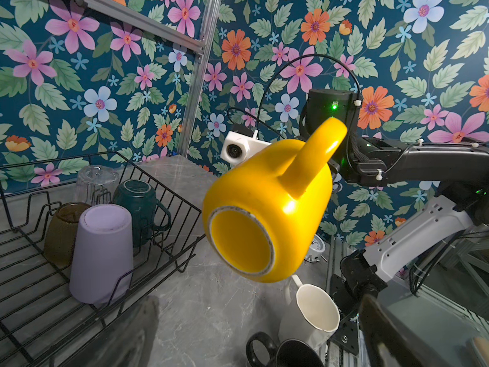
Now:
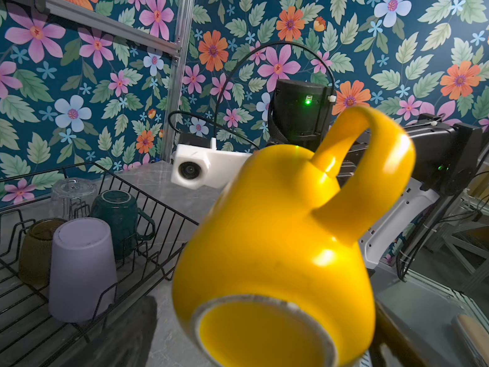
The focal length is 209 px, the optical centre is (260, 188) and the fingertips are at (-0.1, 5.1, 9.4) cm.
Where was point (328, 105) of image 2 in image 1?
[355, 109]
